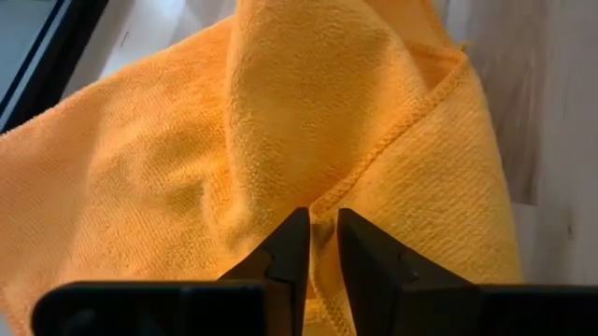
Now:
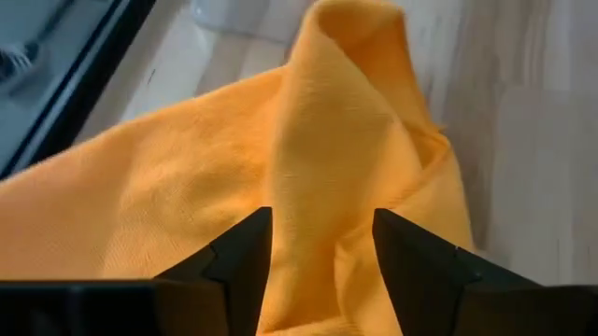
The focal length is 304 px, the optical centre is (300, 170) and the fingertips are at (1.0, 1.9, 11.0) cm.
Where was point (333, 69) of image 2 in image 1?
out of view
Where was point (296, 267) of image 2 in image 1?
[263, 235]
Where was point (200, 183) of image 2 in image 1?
[166, 146]
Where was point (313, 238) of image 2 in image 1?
[285, 198]
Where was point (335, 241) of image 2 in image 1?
[313, 200]
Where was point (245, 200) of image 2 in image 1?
[214, 161]
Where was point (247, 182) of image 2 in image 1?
[216, 140]
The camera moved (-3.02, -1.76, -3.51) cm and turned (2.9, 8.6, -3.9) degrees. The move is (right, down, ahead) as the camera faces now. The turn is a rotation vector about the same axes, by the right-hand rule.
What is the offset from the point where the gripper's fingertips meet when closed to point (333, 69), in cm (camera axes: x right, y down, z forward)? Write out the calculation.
In image 1: out of view, so can't triangulate
Depth by eye ≈ 15.4 cm
Right of the camera = (x − centre x) × depth / focal length = (333 − 300) × 15.4 / 304 = 1.7 cm
Down from the camera = (y − centre y) × depth / focal length = (69 − 170) × 15.4 / 304 = -5.1 cm
Offset = (right, down, depth) − fingertips = (1.7, -5.1, 15.4) − (1.0, 1.9, 11.0) = (0.7, -7.0, 4.4) cm
Between the fingers? no
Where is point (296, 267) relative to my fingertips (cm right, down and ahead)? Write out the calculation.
In image 1: (263, 235)
Lens distortion: small
Corrected for the turn = (263, 235) rotated by (-2.9, -8.6, 3.9) degrees = (210, 249)
Shift in x = 210 − 296 = -86 px
Pixels from centre = 210 − 300 = -90 px
Depth = (focal length × move right − pixels from centre × move ahead) / shift = (304 × (-3.02) − (-90) × (-3.51)) / (-86) = (-918.08 − 315.9) / (-86) = -1233.98 / (-86) = 14.3 cm
Right of the camera = (x − centre x) × depth / focal length = (296 − 300) × 14.3 / 304 = -0.2 cm
Down from the camera = (y − centre y) × depth / focal length = (267 − 170) × 14.3 / 304 = 4.6 cm
Offset = (right, down, depth) − fingertips = (-0.2, 4.6, 14.3) − (1.0, 1.9, 11.0) = (-1.2, 2.7, 3.3) cm
Between the fingers? no
